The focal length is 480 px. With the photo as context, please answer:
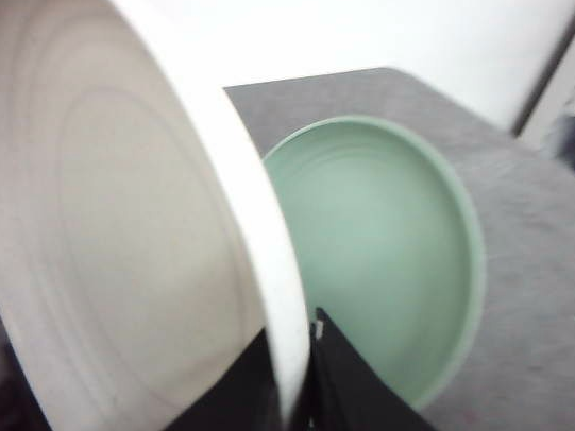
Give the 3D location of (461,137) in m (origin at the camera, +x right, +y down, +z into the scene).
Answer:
(0.279, -0.125, 0.768)

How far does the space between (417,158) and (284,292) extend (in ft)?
0.80

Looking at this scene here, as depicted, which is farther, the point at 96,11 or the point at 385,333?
the point at 385,333

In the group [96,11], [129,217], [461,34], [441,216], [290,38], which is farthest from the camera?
[461,34]

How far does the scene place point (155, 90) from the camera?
13.4cm

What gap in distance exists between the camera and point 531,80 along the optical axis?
1.23 metres

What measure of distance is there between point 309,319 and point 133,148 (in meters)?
0.23

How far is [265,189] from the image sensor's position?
0.301ft

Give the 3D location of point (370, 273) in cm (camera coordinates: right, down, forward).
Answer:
(5.8, 4.0, 33.5)

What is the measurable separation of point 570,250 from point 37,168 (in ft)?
1.90

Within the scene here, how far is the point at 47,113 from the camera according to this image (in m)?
0.18

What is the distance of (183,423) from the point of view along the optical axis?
0.254 ft

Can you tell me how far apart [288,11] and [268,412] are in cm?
72.9

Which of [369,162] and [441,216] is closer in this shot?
[441,216]

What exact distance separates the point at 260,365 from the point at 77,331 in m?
0.16

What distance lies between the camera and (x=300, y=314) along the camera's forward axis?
0.314ft

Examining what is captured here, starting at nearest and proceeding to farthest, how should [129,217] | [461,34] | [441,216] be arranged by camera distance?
[129,217] < [441,216] < [461,34]

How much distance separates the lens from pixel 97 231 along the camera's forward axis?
190 millimetres

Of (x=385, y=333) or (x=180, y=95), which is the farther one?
(x=385, y=333)

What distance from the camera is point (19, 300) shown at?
23.6 centimetres

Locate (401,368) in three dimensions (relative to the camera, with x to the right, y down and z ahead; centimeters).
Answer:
(7.1, 9.6, 30.1)

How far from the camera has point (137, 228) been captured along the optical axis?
0.548 feet

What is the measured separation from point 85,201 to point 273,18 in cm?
60.8
